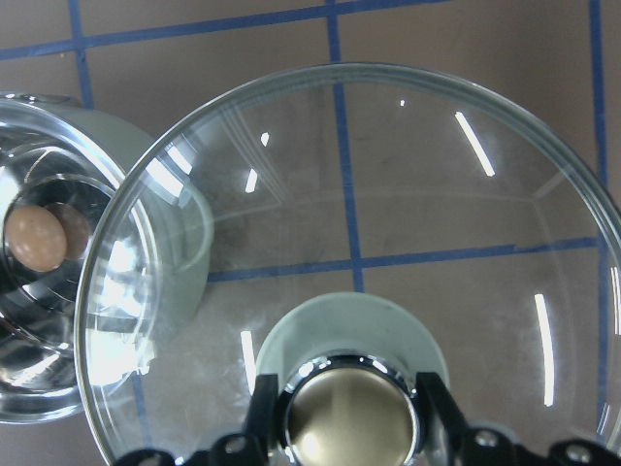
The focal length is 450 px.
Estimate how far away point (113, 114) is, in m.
0.432
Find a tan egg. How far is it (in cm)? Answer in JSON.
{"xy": [35, 237], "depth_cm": 37.2}
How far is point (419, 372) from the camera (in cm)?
14.8
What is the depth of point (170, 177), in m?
0.209
